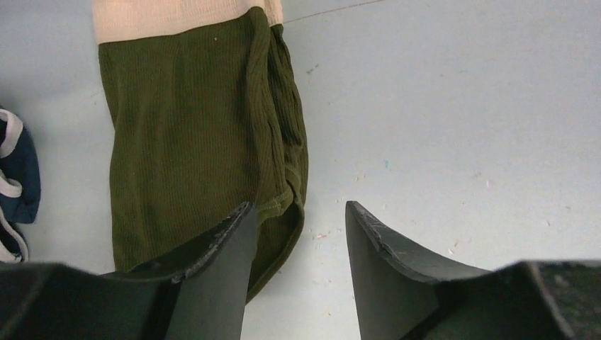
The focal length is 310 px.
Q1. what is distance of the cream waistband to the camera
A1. The camera is separated from the cream waistband by 19.4 centimetres.

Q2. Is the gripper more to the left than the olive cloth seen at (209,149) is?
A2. No.

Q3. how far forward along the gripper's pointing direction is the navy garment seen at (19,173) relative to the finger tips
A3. Along where the gripper points, the separation between its tips and the navy garment seen at (19,173) is 7.0 centimetres.

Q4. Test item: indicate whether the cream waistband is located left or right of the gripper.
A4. To grasp the cream waistband, the jaws have to slide left.

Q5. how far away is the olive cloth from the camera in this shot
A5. By my estimate, the olive cloth is 19.3 centimetres from the camera.

